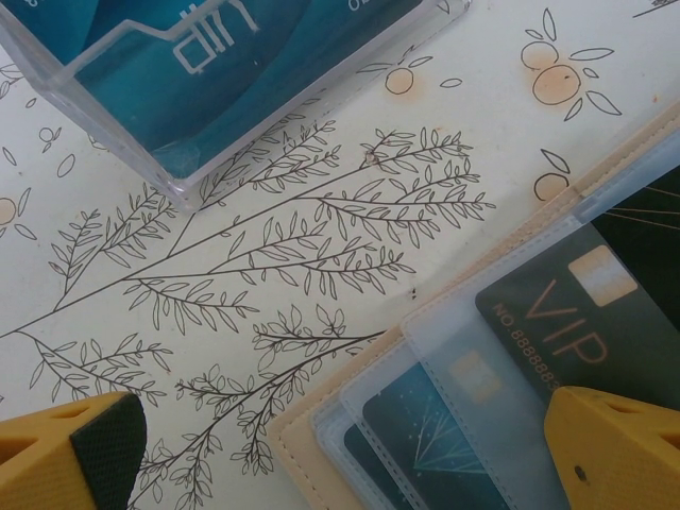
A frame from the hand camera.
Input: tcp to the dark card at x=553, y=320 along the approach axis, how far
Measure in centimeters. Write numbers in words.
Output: one centimetre
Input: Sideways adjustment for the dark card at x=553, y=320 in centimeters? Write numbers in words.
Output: right: five centimetres
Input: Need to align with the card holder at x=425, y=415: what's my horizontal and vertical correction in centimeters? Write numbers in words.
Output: right: two centimetres, down: one centimetre
